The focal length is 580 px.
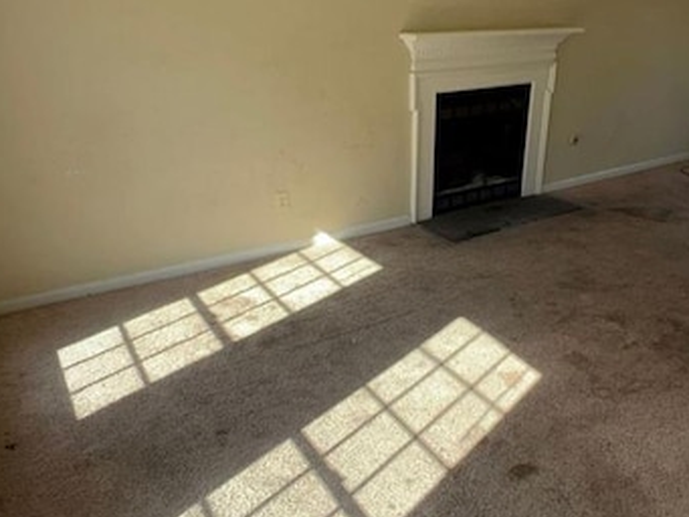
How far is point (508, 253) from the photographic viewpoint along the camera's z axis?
3.61 metres

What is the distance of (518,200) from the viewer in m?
4.53

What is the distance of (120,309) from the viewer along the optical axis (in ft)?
10.2

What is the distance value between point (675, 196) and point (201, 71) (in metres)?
3.78

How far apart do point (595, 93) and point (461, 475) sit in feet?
12.5

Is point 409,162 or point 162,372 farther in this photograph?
point 409,162

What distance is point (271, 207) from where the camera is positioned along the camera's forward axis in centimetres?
359

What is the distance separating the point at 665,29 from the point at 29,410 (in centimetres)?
527

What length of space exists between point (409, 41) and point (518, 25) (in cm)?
97

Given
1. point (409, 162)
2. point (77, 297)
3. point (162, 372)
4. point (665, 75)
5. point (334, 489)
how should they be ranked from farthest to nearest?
1. point (665, 75)
2. point (409, 162)
3. point (77, 297)
4. point (162, 372)
5. point (334, 489)

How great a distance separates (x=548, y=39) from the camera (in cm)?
410

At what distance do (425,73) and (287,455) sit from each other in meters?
2.62

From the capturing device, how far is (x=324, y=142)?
361 cm

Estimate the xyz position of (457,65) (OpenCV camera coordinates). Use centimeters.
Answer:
(76, -127, 385)

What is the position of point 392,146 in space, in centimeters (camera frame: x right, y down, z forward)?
(34, -74, 387)

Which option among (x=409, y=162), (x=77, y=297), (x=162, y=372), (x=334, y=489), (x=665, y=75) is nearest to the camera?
(x=334, y=489)

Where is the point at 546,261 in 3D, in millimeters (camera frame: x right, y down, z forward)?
(1250, 21, 3486)

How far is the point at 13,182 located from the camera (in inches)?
117

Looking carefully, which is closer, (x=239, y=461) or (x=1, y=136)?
(x=239, y=461)

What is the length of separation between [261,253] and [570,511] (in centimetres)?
241

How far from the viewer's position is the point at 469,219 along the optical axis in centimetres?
417

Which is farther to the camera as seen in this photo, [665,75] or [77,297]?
[665,75]

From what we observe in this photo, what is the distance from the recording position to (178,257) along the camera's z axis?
3.47 m
